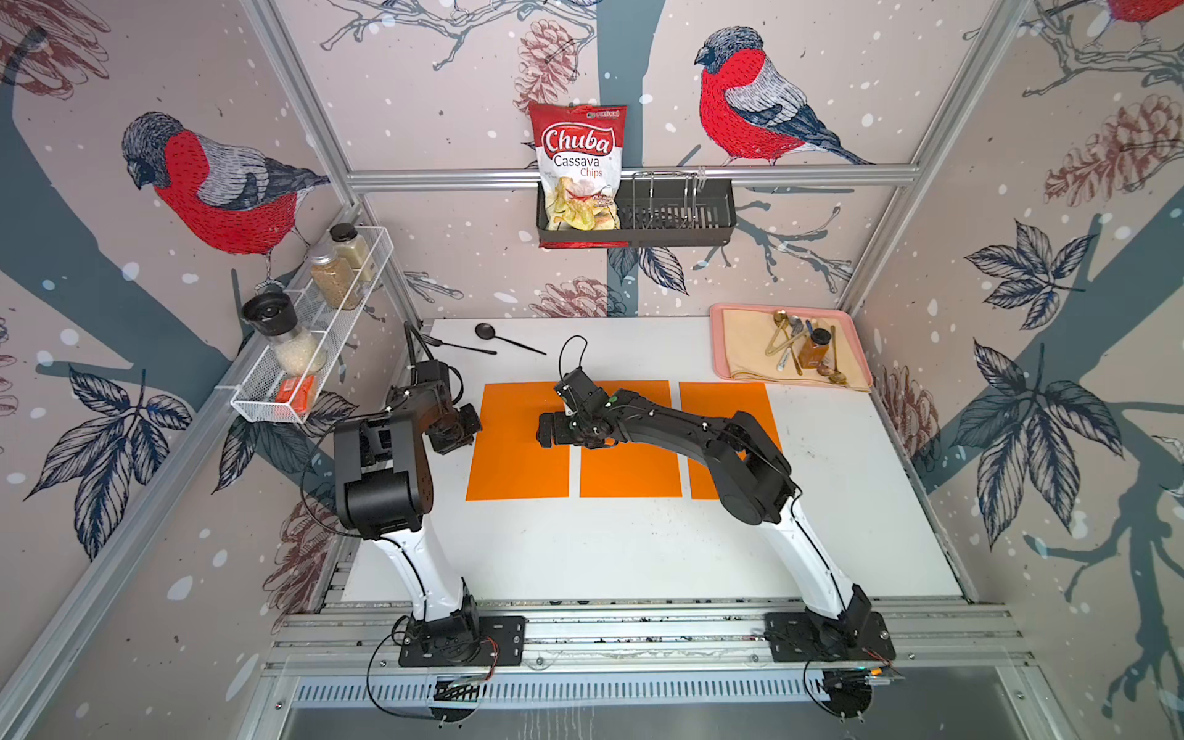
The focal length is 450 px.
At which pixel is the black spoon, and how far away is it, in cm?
(485, 330), 118.7 cm
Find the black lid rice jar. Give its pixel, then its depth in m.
(272, 316), 0.643 m
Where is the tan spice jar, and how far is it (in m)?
(349, 244), 0.815 m
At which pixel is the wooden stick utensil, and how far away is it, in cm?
(835, 368), 110.6 cm
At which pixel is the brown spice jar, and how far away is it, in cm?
(332, 276), 76.3 cm
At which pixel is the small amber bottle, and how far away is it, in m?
(813, 352), 1.069 m
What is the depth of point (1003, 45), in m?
0.76
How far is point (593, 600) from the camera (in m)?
0.81
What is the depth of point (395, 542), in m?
0.54
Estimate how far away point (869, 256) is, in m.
1.10
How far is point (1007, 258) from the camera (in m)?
0.76
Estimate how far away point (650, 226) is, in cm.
108.6
